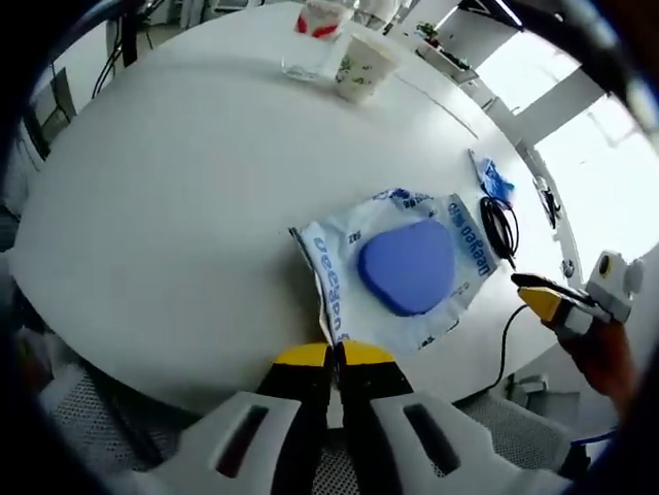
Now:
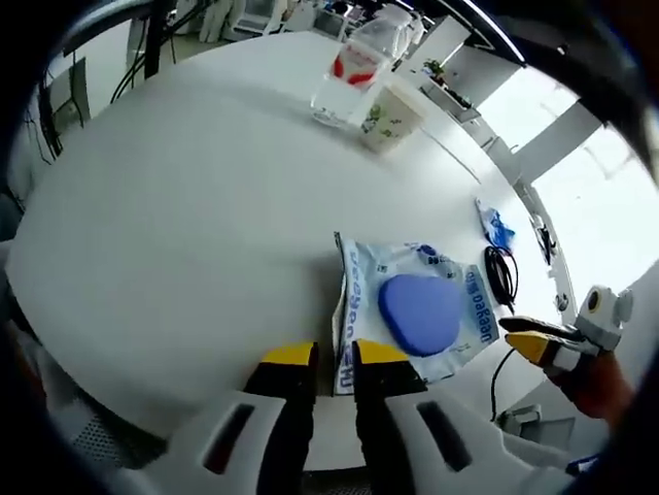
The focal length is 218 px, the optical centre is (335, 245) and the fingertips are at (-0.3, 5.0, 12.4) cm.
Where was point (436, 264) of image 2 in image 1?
[413, 207]
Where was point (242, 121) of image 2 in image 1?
[218, 91]
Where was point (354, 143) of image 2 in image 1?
[329, 95]
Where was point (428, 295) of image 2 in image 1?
[413, 246]
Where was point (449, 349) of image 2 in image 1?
[448, 295]
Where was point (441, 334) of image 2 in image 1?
[434, 285]
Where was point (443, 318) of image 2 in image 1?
[434, 266]
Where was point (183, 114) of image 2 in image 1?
[162, 94]
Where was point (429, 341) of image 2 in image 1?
[422, 297]
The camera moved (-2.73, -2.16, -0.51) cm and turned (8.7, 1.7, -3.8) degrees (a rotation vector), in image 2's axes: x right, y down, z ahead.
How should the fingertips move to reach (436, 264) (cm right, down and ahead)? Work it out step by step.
Same point in image 1: (413, 207)
Lens distortion: too large to triangulate
Estimated depth ≈ 20.7 cm
Right of the camera ≈ 10.3 cm
Down from the camera ≈ 1.9 cm
Offset = (right, down, depth) - fingertips = (10.3, 1.9, 20.7) - (-0.3, 5.0, 12.4) = (10.6, -3.1, 8.3) cm
Between the fingers? no
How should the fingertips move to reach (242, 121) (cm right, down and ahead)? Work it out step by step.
Same point in image 1: (218, 91)
Lens distortion: too large to triangulate
Estimated depth ≈ 18.1 cm
Right of the camera ≈ -9.6 cm
Down from the camera ≈ -12.7 cm
Offset = (right, down, depth) - fingertips = (-9.6, -12.7, 18.1) - (-0.3, 5.0, 12.4) = (-9.3, -17.7, 5.7) cm
Between the fingers? no
